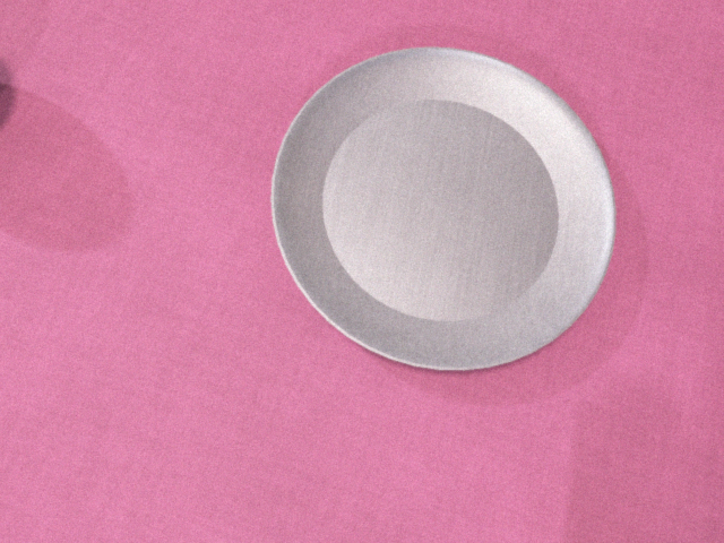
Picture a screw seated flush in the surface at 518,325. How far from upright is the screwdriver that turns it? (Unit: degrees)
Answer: 21
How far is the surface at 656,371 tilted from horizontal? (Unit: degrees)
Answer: 0
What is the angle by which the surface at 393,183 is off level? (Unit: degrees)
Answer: 0
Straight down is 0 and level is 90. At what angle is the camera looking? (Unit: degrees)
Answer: 17
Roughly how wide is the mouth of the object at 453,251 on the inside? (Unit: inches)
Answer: 5.7
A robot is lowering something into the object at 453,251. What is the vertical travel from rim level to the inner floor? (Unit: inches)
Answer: 0.4
